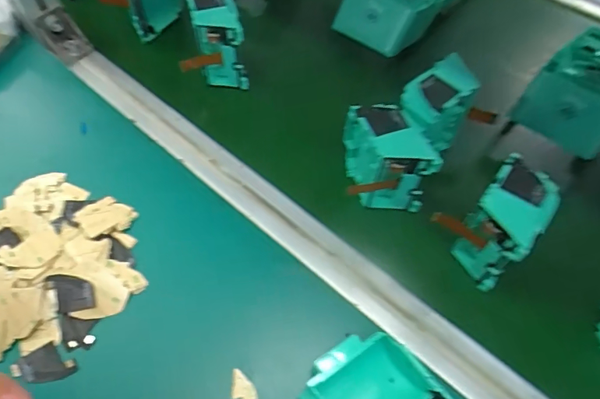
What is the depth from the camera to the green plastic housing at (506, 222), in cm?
32.8
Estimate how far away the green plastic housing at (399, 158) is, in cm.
36.5
